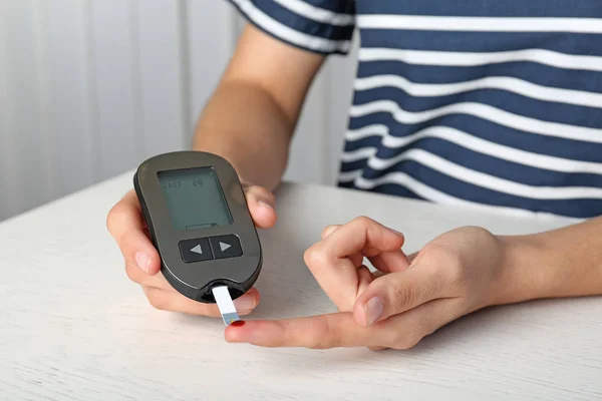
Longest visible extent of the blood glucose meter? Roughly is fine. about 0.09 m
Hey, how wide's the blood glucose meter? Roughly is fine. about 0.06 m
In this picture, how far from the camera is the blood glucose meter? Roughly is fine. about 0.71 m
